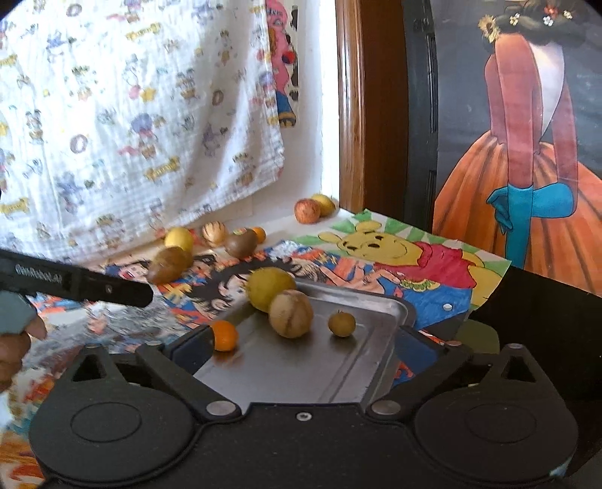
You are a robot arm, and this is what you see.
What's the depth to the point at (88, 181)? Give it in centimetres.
Approximately 36.5 cm
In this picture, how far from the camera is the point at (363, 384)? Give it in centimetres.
Approximately 22.3 cm
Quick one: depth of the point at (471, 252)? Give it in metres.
Approximately 0.473 m
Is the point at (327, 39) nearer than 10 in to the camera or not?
No
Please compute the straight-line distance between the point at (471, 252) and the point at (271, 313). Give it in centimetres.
Approximately 40.6 cm
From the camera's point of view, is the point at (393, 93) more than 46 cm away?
Yes
